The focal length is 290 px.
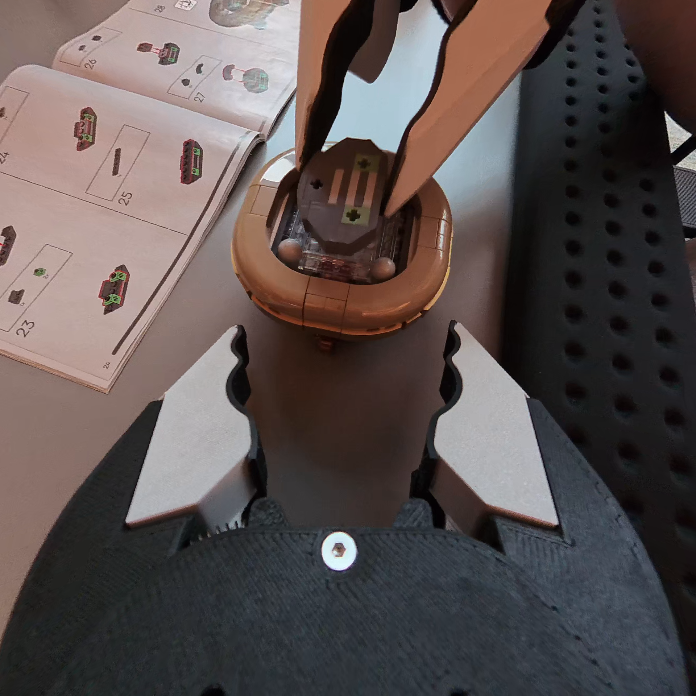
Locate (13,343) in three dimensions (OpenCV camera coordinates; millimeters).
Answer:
(-177, -2, 155)

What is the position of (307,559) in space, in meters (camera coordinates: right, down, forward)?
(-0.007, 0.036, 0.049)

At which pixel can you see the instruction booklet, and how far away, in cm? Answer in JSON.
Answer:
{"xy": [124, 181], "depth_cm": 18.8}

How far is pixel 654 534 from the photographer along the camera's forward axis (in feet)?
0.396

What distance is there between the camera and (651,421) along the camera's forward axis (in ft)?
0.446

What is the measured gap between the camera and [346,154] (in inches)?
4.49

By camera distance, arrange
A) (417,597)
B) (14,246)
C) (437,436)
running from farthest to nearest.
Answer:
1. (14,246)
2. (437,436)
3. (417,597)

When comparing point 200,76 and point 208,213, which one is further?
point 200,76

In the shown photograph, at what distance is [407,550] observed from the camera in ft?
0.165

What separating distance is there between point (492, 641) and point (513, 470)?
0.112ft

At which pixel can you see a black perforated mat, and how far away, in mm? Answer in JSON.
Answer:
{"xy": [602, 263], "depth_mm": 163}

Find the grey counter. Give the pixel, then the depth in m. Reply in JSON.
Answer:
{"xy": [361, 407], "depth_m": 0.154}

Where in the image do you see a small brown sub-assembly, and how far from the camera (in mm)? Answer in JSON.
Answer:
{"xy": [340, 194], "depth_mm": 109}

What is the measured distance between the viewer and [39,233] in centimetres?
17.7

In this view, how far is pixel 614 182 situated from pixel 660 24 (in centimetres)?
10.1

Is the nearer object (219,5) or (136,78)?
(136,78)

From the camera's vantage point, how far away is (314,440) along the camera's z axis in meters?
0.147

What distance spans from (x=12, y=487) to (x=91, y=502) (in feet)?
0.419

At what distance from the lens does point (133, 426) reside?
0.259ft

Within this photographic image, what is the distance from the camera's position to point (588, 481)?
0.212 ft

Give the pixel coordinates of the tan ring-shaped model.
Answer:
(340, 297)

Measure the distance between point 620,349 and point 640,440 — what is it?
0.044m
